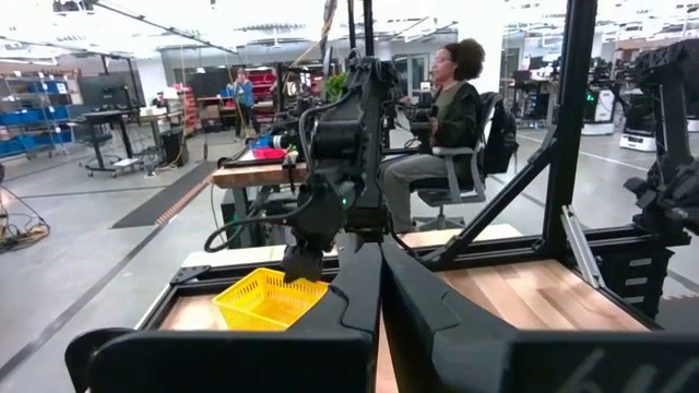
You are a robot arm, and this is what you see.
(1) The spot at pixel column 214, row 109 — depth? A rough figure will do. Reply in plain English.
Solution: The camera's distance to the spot at pixel column 214, row 109 comes out to 5.2 m.
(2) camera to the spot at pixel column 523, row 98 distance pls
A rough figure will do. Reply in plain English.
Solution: The camera's distance to the spot at pixel column 523, row 98 comes out to 5.2 m.
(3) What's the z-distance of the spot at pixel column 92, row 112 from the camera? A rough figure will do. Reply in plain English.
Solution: Relative to the camera, the spot at pixel column 92, row 112 sits at a depth of 4.6 m.
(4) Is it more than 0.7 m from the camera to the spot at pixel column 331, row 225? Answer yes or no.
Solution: No.
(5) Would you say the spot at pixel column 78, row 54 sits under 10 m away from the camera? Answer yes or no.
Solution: Yes.
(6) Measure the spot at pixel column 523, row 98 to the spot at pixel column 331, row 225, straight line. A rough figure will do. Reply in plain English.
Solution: The spot at pixel column 523, row 98 and the spot at pixel column 331, row 225 sit about 5.6 m from each other.
